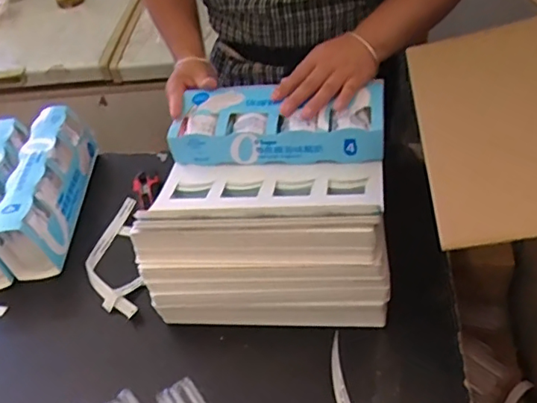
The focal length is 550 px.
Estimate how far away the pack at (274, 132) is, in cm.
72.0
